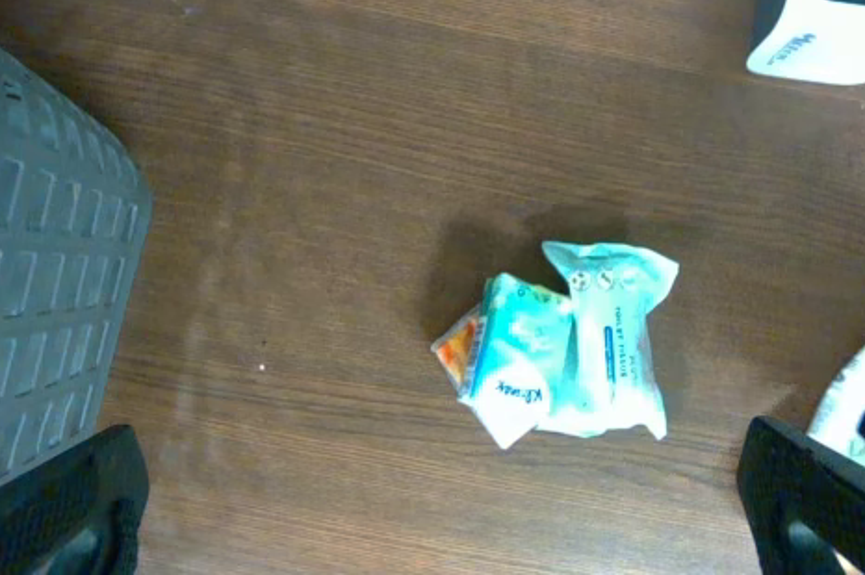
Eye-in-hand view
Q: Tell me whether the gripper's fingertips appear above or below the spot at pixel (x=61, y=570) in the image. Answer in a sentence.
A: The gripper's fingertips appear above the spot at pixel (x=61, y=570) in the image.
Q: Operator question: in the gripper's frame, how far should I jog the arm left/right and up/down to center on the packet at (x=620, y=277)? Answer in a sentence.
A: It's 10.2cm to the right and 10.1cm down in the gripper's frame.
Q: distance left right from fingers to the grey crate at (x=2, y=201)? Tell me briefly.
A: 17.0cm to the left, approximately.
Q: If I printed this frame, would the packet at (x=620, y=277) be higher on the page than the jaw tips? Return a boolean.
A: True.
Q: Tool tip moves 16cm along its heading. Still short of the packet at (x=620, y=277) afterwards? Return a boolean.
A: True
